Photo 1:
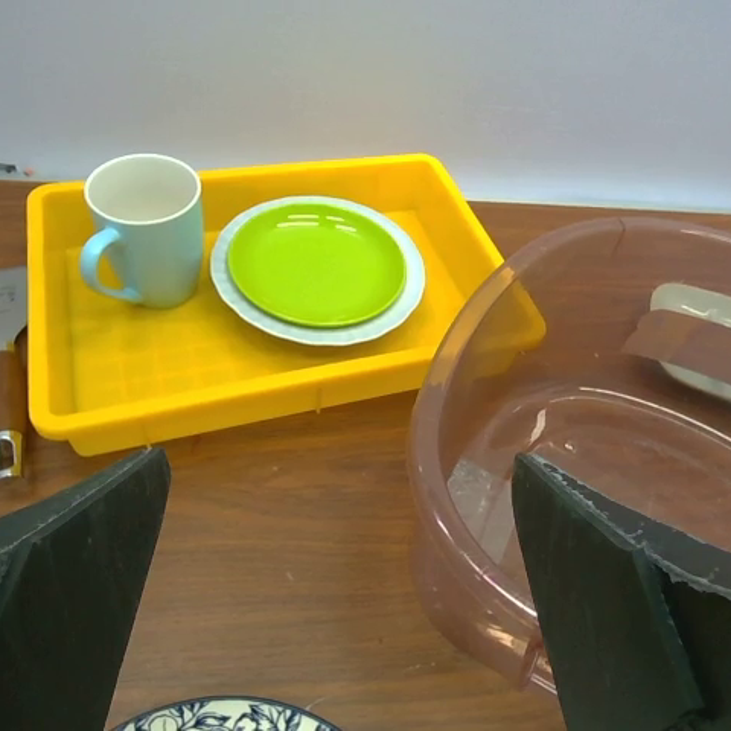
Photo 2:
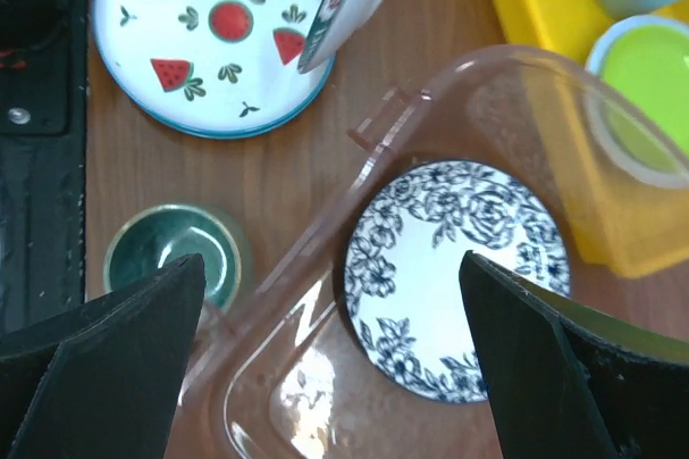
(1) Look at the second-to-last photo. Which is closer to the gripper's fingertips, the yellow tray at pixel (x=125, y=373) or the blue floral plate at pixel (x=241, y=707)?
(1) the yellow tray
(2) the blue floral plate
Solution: (2) the blue floral plate
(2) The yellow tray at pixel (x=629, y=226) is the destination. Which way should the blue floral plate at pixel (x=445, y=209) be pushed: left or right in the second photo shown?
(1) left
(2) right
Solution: (2) right
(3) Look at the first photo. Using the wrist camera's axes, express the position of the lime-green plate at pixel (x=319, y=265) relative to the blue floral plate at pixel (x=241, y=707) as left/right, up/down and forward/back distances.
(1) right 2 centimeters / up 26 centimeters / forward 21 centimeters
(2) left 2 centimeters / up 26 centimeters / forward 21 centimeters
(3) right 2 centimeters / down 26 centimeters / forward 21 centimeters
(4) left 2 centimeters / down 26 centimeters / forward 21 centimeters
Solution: (1) right 2 centimeters / up 26 centimeters / forward 21 centimeters
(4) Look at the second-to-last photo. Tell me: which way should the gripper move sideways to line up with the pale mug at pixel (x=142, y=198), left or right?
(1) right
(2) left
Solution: (2) left
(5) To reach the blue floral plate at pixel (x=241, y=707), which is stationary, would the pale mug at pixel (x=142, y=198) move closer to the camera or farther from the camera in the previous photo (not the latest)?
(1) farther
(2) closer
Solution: (2) closer
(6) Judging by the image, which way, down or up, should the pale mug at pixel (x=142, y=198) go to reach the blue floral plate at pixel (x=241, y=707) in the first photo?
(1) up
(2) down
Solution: (2) down
